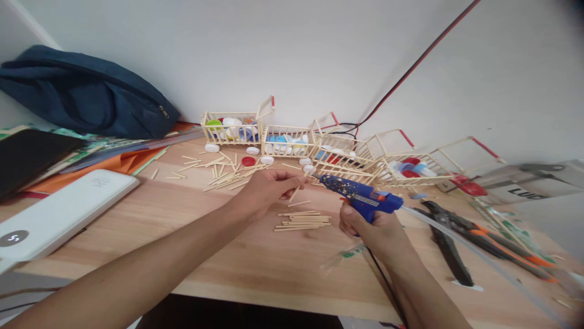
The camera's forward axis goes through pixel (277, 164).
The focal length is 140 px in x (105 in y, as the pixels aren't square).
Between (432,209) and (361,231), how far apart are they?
29.4 cm

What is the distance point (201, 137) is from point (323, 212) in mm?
377

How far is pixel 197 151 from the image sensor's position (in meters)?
0.35

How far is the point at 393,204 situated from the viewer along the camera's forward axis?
17.1cm

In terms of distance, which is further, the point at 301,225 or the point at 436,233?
the point at 436,233

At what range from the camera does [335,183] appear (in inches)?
8.25

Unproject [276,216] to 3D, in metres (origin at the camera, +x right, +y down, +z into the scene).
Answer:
(-0.002, 0.128, 0.267)

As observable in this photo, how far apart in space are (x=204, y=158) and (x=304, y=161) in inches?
9.41

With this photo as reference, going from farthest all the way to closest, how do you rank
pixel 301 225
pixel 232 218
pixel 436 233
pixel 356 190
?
pixel 436 233 → pixel 301 225 → pixel 356 190 → pixel 232 218

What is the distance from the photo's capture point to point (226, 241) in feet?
0.57

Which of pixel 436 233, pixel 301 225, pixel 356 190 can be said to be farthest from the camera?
pixel 436 233

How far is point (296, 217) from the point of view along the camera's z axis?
0.888 feet

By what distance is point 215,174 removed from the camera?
12.16 inches

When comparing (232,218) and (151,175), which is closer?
(232,218)

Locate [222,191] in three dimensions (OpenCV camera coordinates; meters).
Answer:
(-0.107, 0.071, 0.284)

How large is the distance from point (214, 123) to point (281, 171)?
0.659 ft

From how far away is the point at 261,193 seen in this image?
0.608ft

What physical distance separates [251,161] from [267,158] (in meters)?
0.04

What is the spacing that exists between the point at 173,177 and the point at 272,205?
20.9cm

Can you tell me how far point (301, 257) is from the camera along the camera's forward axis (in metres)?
0.23

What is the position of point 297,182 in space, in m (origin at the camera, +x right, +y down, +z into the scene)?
(0.033, 0.038, 0.229)

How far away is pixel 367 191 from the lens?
0.19 m
